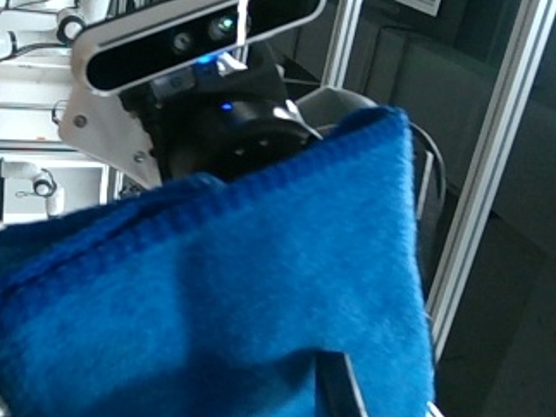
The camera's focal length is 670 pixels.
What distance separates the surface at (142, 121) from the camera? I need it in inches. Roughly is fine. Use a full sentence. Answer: The surface at (142, 121) sits 12 inches from the camera.
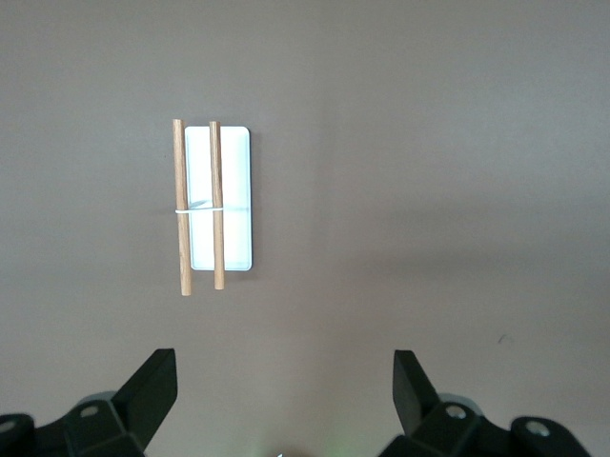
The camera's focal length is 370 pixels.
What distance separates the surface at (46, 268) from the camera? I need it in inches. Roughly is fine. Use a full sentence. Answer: The surface at (46, 268) sits 26 inches from the camera.
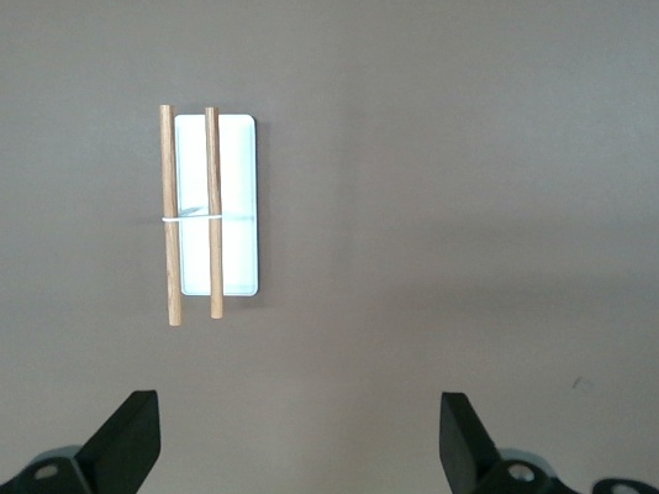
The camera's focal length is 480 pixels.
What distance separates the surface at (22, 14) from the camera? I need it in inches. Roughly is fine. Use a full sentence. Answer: The surface at (22, 14) sits 24 inches from the camera.
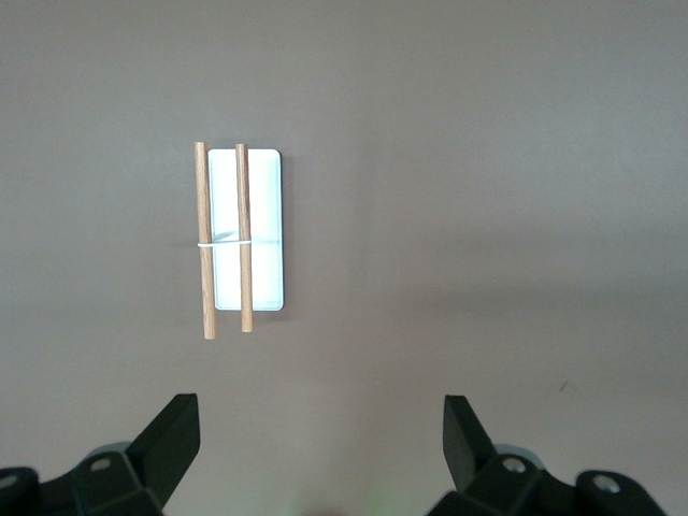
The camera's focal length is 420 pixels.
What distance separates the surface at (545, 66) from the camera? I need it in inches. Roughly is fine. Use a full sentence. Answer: The surface at (545, 66) sits 23 inches from the camera.
